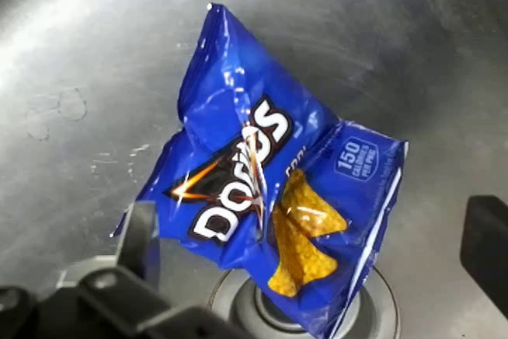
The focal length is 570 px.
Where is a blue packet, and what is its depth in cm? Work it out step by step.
Position in the image: (273, 184)
Opposite edges: (178, 112), (380, 244)
Span in pixels = √((380 - 178)² + (244 - 112)²) = 241 px
Physical span ≈ 11.0 cm
Depth = focal length · physical span / span in pixels = 570 · 11.0 / 241 = 26.0 cm
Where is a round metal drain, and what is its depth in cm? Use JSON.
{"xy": [238, 301], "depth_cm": 35.3}
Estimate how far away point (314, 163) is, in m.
0.262
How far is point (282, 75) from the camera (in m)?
0.259
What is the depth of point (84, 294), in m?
0.109
